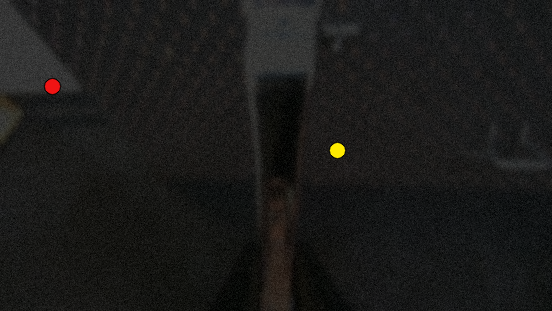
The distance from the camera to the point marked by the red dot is 60.6 centimetres.
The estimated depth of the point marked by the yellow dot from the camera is 33.9 centimetres.
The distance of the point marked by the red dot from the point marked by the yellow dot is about 63.6 centimetres.
